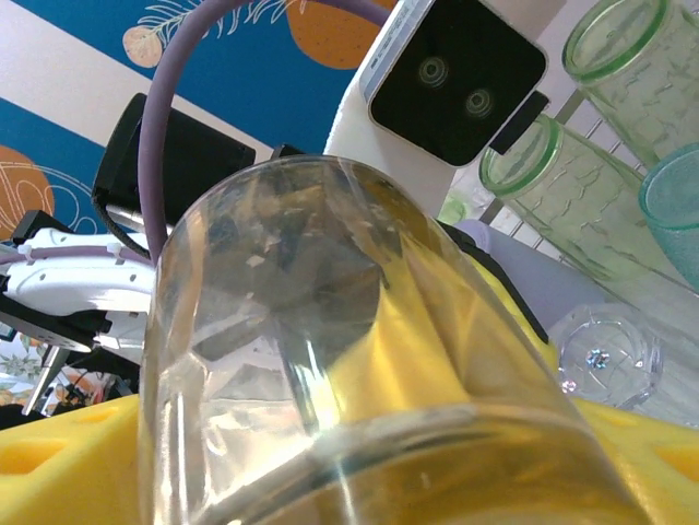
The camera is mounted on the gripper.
The teal cup at (675, 208), left of the hand or right of it?

right

Work out how far the teal cup at (675, 208) is from the camera's viewpoint. (Unit: millimetres)

227 mm

